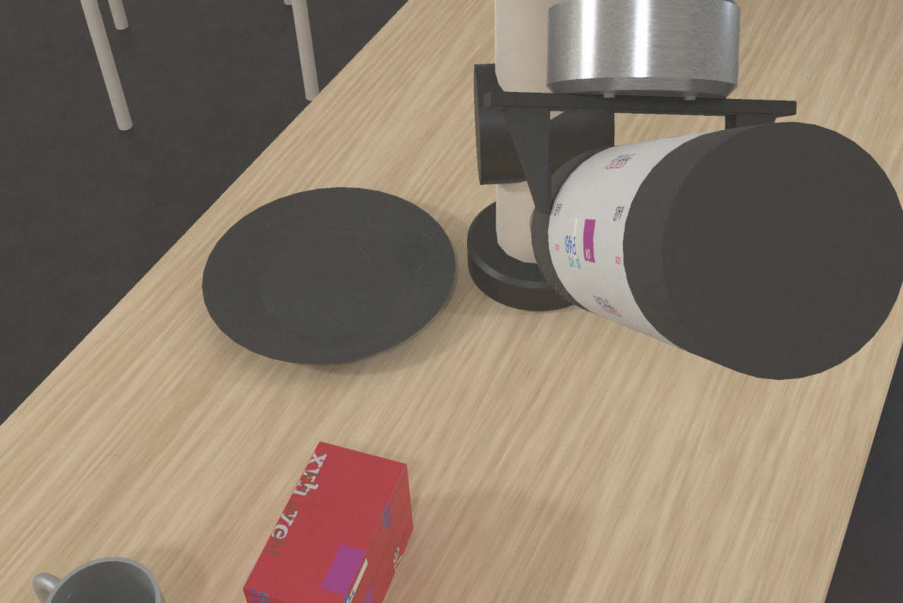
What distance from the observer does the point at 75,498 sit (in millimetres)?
844

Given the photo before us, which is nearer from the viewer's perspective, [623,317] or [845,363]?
[623,317]

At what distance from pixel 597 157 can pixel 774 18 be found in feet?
2.92

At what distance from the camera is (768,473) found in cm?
83.9

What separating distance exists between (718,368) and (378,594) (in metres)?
0.33

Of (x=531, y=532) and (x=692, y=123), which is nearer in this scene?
(x=531, y=532)

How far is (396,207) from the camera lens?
3.393 ft

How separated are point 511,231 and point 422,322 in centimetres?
10.5

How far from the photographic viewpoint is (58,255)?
6.650 ft

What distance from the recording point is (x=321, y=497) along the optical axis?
74.2 cm

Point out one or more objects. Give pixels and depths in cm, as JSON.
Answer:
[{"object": "plate", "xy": [329, 275], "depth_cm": 99.5}]

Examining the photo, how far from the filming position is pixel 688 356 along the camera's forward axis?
92.2cm

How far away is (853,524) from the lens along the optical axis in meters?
1.59

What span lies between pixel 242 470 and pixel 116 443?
0.343ft

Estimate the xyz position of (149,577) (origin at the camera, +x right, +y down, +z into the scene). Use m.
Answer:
(-0.182, 0.167, 0.688)

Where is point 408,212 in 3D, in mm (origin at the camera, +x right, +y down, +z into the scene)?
(-39, -80, 1028)

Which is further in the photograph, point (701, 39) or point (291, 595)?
point (291, 595)

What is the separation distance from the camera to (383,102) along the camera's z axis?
1.18m
